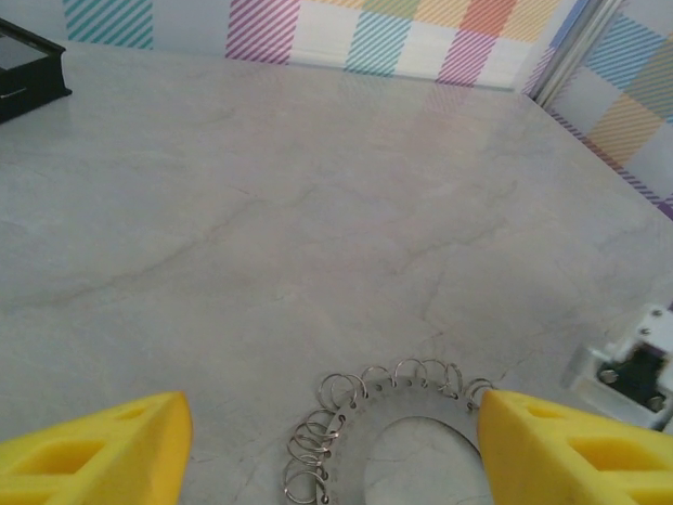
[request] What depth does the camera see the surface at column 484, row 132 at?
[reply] 60.9 cm
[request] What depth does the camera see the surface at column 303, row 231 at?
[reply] 35.7 cm
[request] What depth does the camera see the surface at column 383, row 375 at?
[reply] 28.5 cm
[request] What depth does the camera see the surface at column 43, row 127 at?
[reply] 35.0 cm
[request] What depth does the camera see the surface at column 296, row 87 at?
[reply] 53.2 cm
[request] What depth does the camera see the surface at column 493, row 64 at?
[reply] 73.2 cm
